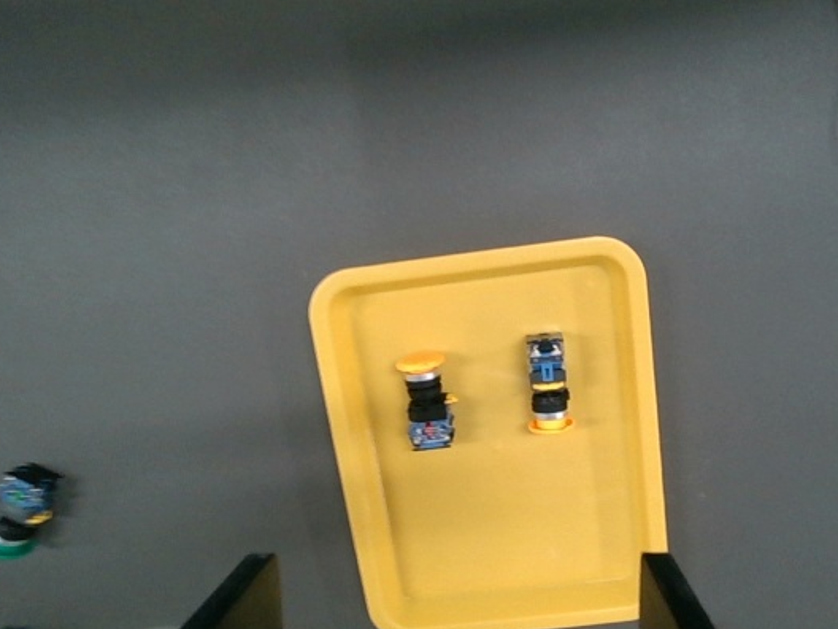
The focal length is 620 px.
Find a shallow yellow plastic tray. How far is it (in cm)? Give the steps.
Position in the image: (513, 529)
Edge pixels: (338, 462), (656, 422)
Span in pixels = √((656 - 338)² + (462 - 422)²) = 321 px
Physical span ≈ 26.4 cm
Depth = focal length · physical span / span in pixels = 620 · 26.4 / 321 = 51.0 cm
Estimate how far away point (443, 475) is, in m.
0.544
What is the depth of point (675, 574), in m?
0.135
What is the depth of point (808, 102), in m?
0.467
